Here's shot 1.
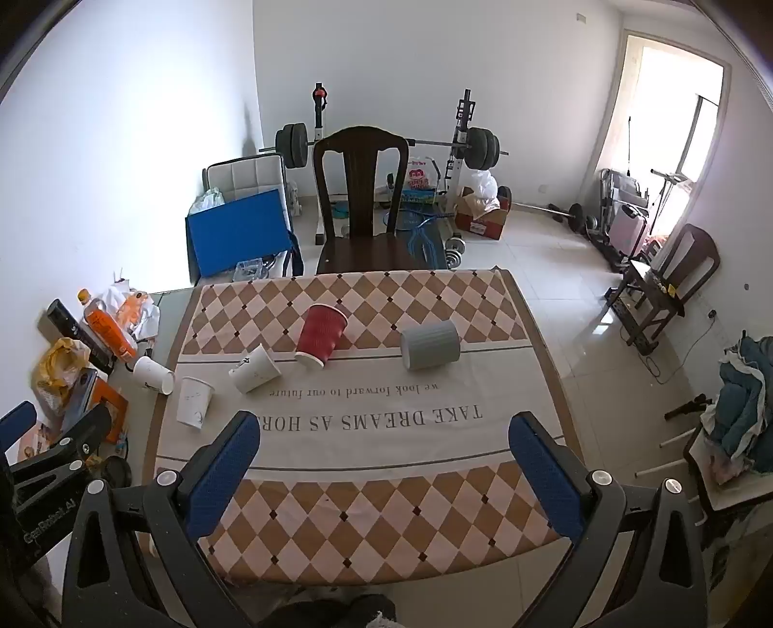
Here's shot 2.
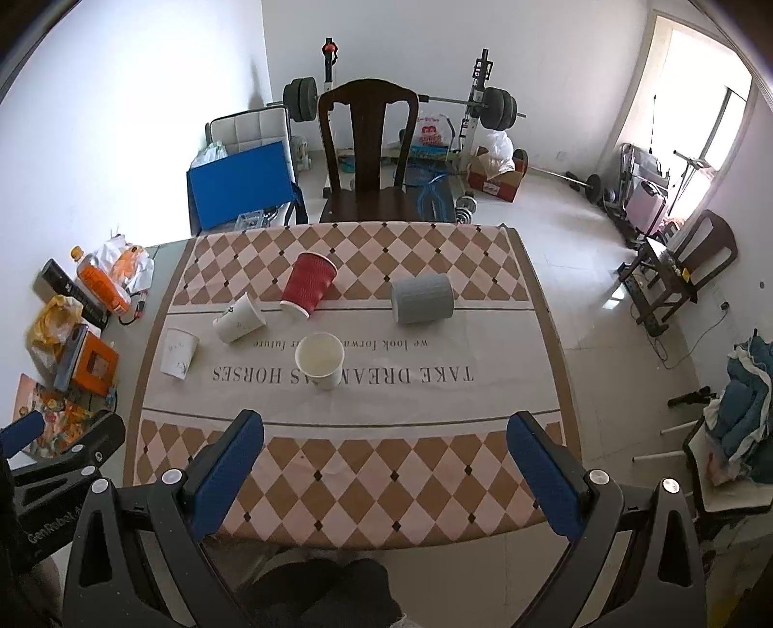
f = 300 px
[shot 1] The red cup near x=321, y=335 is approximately 78 mm in width.
